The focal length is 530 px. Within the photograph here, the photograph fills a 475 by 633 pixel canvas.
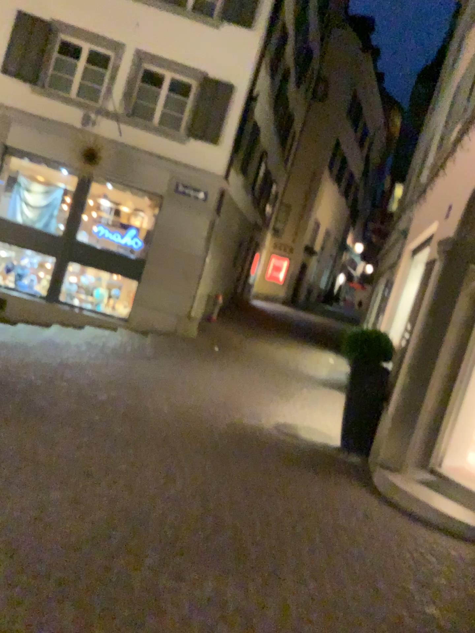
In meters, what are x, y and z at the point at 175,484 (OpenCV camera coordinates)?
(-0.42, 1.22, 3.69)

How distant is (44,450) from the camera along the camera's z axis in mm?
3762

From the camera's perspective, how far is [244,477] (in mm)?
4223

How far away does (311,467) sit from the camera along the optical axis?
195 inches

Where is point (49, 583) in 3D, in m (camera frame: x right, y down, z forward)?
(-0.76, 1.11, 2.15)

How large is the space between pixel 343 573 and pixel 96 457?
190 centimetres

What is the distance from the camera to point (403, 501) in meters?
4.50

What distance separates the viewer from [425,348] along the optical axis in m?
4.98

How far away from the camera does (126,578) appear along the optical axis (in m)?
2.34

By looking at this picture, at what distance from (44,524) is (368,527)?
7.45ft

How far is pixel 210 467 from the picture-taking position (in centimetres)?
426

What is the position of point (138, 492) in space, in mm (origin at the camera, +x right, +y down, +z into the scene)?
(-627, 1165, 3393)

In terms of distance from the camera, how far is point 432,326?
4.91 metres

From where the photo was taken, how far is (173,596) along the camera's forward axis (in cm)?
230

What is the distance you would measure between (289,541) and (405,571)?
71 centimetres
